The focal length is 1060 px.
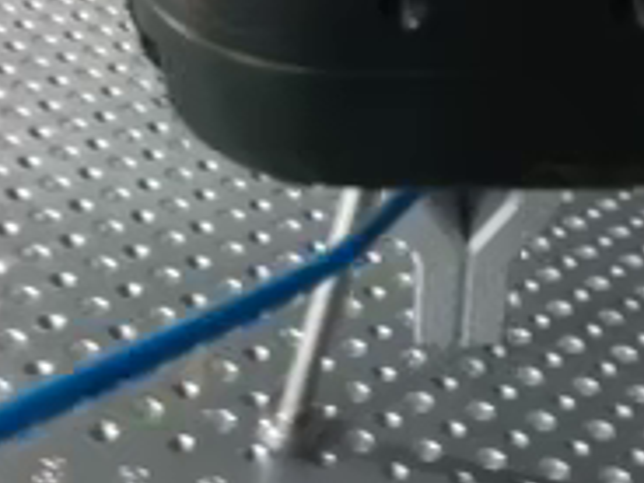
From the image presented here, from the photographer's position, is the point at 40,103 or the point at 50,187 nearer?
the point at 50,187

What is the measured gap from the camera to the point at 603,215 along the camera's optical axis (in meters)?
0.442

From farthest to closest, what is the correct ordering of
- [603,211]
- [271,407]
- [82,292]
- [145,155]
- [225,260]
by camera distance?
[603,211] > [145,155] > [225,260] > [82,292] > [271,407]

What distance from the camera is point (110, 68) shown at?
1.455 feet

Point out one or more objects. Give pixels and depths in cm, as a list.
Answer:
- thin metal post (313, 330): 27.3 cm

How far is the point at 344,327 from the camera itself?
34.1 centimetres

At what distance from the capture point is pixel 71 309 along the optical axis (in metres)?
0.318

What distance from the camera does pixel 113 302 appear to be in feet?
1.062

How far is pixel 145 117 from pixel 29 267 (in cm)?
10.7

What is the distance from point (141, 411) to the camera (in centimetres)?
29.5

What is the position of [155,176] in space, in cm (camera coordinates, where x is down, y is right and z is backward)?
(-2.3, -5.9, -38.4)

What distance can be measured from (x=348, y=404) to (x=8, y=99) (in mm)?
184

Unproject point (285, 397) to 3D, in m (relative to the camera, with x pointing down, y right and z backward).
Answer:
(0.042, -0.010, -0.289)

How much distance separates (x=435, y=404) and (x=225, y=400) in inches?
2.55

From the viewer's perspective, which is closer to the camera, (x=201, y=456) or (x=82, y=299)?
(x=201, y=456)

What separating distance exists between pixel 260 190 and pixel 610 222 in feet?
0.493

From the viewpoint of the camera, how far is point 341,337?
1.103 ft

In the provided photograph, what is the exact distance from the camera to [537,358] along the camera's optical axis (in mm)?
351
